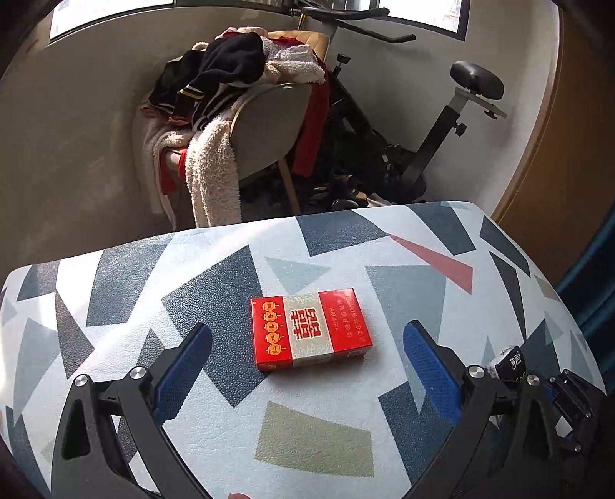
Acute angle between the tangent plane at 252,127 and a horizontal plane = 86 deg
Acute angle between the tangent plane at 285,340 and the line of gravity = 89 deg
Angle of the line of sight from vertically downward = 45 deg
